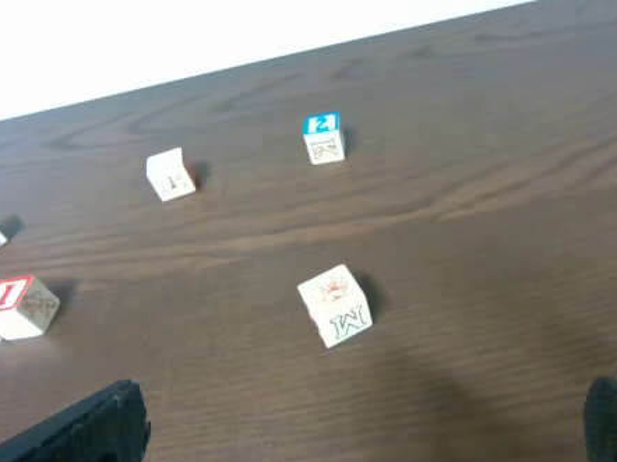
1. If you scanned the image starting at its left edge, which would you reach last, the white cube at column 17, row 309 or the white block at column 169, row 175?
the white block
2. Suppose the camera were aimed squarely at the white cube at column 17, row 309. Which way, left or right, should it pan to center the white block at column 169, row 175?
right
